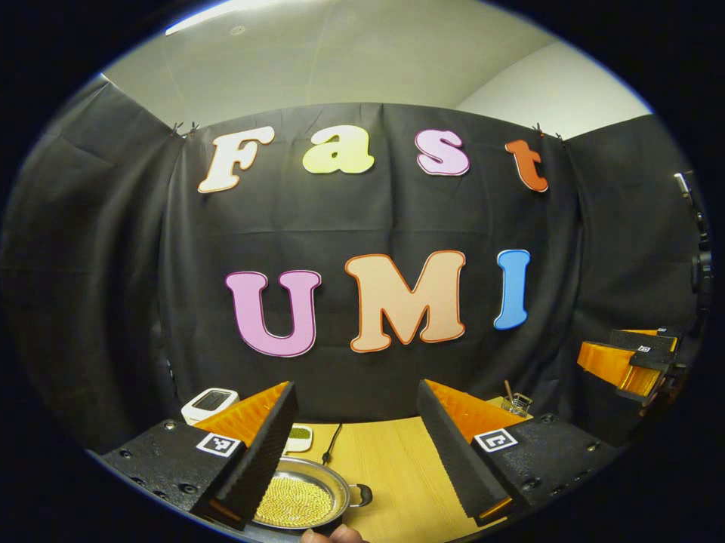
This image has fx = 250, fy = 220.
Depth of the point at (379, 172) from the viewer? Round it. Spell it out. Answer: Seventy-one centimetres
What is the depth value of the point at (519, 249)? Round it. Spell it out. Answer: Sixty-nine centimetres
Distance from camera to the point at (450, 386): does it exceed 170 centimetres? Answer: No
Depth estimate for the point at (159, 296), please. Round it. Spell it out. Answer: Sixty-three centimetres
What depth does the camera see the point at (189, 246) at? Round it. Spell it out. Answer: Sixty-seven centimetres
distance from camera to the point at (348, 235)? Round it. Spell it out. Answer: Sixty-eight centimetres
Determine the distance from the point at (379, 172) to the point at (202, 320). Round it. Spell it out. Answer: Seventy-nine centimetres
